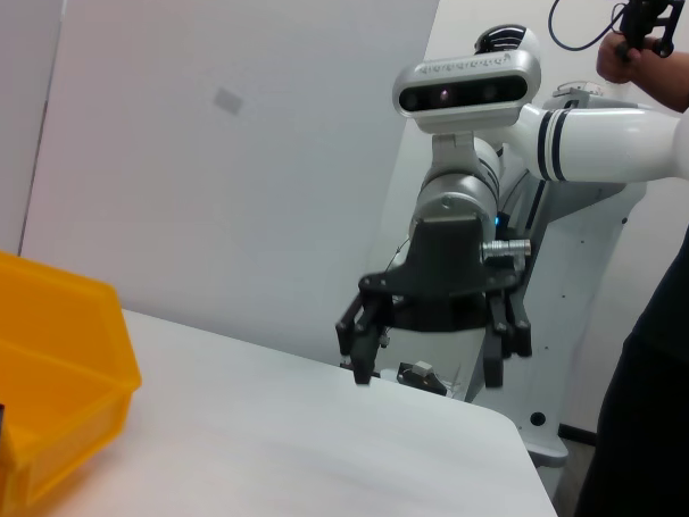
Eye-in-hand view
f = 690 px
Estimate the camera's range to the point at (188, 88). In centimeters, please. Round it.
78 centimeters.
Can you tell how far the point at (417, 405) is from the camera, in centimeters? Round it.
75 centimeters.
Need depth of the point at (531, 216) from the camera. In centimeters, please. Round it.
202 centimeters.
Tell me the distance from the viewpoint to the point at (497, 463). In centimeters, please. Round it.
66 centimeters.
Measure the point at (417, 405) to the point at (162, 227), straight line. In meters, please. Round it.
0.36 meters.
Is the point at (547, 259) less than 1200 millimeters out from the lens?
No.
